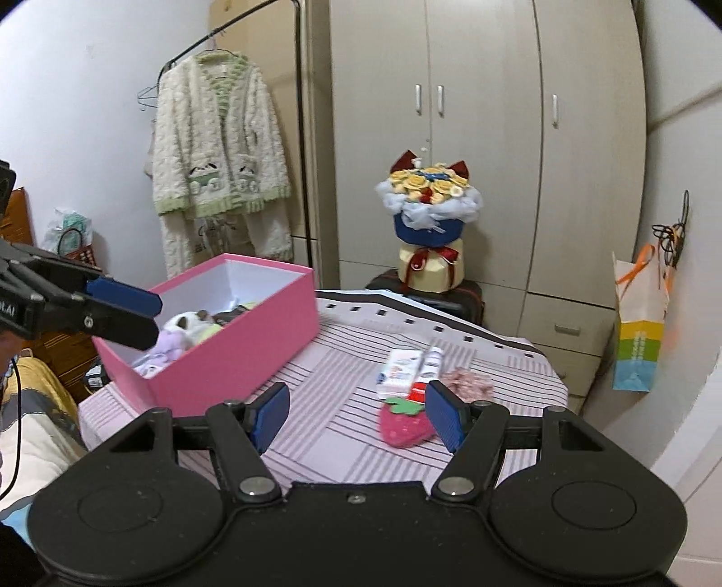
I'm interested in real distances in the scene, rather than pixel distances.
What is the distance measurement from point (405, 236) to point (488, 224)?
32.0 centimetres

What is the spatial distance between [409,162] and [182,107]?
0.818m

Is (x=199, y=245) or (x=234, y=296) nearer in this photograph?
(x=234, y=296)

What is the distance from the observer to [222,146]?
1070mm

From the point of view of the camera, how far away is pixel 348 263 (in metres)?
1.301

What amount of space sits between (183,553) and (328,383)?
0.413 metres

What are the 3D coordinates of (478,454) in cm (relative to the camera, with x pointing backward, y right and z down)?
(-6.8, 2.8, 3.2)

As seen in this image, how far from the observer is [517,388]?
0.422m

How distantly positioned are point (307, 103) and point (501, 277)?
1.026 m

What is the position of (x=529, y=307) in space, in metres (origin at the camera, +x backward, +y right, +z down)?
(-1.049, 0.594, -0.023)

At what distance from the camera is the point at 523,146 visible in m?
0.834

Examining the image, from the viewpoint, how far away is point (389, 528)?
0.155 feet

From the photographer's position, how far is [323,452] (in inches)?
13.55

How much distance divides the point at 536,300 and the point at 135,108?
199.5 centimetres

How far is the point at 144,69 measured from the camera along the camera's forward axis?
3.637 ft

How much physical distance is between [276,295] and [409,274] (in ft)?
1.977

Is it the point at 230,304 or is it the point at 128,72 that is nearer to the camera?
the point at 230,304

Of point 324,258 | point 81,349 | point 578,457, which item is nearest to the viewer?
point 578,457

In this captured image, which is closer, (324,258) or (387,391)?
(387,391)

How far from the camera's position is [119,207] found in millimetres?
1325

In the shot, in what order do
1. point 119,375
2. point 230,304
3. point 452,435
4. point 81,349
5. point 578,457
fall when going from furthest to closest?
point 81,349 → point 230,304 → point 119,375 → point 452,435 → point 578,457

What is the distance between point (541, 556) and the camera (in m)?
0.034

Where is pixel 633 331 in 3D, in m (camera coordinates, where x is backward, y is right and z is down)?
(-0.506, 0.558, 0.034)
